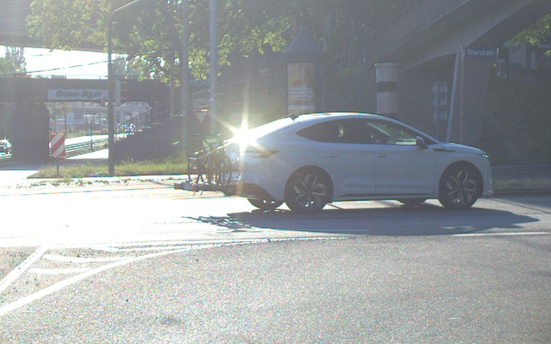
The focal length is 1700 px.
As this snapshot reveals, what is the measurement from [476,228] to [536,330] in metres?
11.0

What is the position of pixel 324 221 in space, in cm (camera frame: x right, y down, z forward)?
(71, 73, 2520)

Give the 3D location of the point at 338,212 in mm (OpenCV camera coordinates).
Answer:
(1021, 651, 27662)

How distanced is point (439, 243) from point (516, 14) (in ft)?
144

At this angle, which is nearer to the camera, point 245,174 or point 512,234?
point 512,234

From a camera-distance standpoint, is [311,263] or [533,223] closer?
[311,263]

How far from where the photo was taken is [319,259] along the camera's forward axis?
1879 centimetres

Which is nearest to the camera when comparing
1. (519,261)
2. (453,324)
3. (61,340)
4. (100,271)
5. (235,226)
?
(61,340)

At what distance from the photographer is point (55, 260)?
18590mm

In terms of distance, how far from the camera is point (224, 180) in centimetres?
2690

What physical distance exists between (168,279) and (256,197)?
10443 mm

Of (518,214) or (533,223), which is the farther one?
(518,214)

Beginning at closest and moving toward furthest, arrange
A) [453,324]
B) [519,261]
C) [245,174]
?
[453,324] < [519,261] < [245,174]

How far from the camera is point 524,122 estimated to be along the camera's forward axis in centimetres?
7441

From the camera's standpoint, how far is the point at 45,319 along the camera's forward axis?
42.7 ft

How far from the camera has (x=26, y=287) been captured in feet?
51.4

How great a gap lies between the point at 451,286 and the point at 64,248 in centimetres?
586

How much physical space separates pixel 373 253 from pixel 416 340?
7.37 metres

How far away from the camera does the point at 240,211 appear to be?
27.9 m

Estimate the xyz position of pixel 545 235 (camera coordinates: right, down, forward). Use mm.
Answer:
(3602, 841, 22786)

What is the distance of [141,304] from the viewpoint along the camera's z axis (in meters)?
14.3

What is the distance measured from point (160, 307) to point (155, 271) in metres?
3.24

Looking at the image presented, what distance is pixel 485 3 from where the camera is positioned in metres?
65.2
